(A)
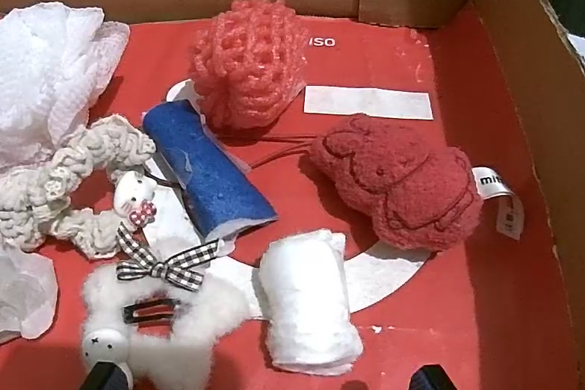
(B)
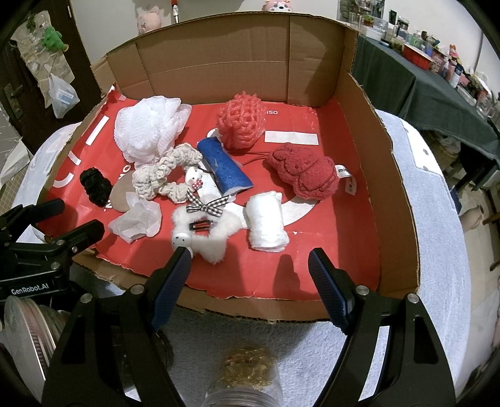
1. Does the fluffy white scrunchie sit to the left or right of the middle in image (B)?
left
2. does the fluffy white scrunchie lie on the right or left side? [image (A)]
left
